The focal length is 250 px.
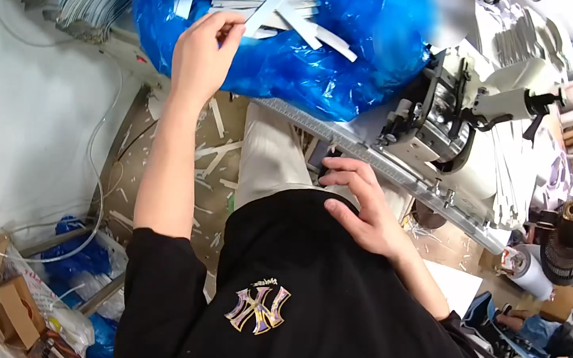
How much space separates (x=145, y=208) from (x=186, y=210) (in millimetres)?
64

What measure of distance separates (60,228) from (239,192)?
37.29 inches

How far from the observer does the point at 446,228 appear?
1.338 m

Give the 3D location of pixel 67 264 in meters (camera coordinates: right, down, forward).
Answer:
(-0.890, 0.364, 0.650)

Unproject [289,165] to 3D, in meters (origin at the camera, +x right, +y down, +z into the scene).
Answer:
(0.006, -0.032, 0.588)

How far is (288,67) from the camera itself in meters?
0.415

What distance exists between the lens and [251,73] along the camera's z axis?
426mm

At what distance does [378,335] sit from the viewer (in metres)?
0.200

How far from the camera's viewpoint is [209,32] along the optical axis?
0.253m

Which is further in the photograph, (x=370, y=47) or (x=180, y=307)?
(x=370, y=47)

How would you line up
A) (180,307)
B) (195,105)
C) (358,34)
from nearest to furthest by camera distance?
1. (180,307)
2. (195,105)
3. (358,34)

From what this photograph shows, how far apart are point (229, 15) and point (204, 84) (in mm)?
103

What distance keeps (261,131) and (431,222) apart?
1055mm

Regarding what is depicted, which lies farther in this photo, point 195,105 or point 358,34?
point 358,34

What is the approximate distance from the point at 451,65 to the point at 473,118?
0.123m

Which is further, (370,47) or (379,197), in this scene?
(370,47)

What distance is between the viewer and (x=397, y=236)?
31.4 cm

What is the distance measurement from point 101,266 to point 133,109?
785mm

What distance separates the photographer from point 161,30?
0.978ft

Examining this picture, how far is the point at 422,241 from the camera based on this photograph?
4.218 ft

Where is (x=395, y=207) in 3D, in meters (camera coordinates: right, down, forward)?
(0.281, 0.075, 0.585)

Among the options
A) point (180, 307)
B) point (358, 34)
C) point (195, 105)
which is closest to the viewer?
point (180, 307)

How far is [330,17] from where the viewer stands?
1.327 ft
